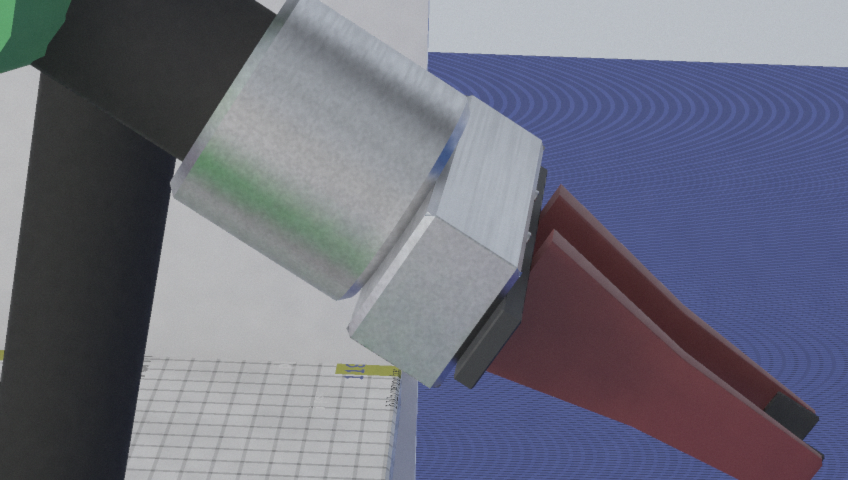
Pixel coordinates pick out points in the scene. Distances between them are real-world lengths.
dist pixel (352, 155) to pixel (262, 346)? Reply in plain English.
In the real scene, pixel (352, 155) and pixel (262, 346) are separated by 0.79 m, point to point.
So how far away from us is pixel (262, 346) in this picture? Reply in plain English.
By my estimate, pixel (262, 346) is 1.35 m from the camera.
depth from camera for pixel (139, 236)
Reply in plain English.
Measured from the camera, pixel (139, 236) is 0.71 m away.
Pixel (352, 155) further away than pixel (199, 260)?
no
Checking: how far is pixel (346, 4) from my camera right now? Reply in plain English.
In this image, the depth of pixel (346, 4) is roughly 1.27 m.
How much distance separates the camera from pixel (249, 402)? Reply in plain English.
The distance between the lens and pixel (249, 402) is 1.29 m.
What's the depth to pixel (48, 366)? Reply in plain English.
Measured from the camera, pixel (48, 366) is 0.73 m away.
How far does pixel (249, 402) sit from pixel (199, 260)? Reply in plain English.
The Euclidean distance from pixel (199, 260) to pixel (249, 402) measures 0.10 m.
